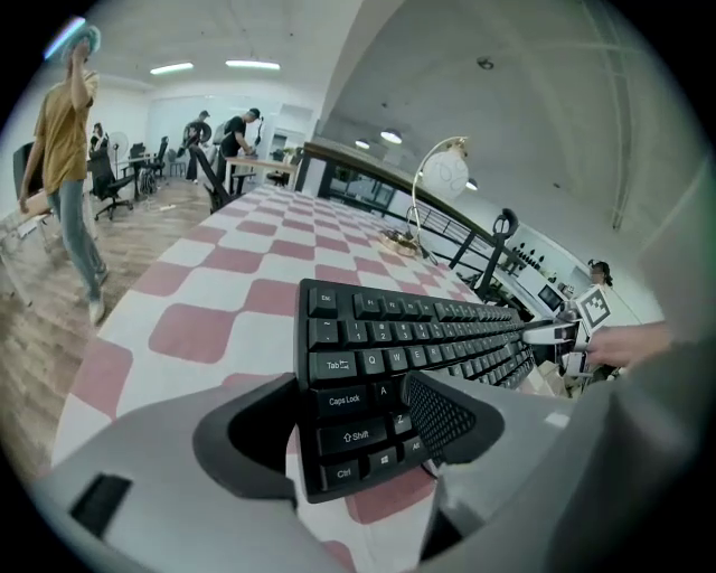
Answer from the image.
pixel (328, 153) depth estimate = 808mm
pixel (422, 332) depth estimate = 130mm
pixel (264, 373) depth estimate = 135mm
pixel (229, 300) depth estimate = 178mm
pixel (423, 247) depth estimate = 586mm
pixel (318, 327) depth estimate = 105mm
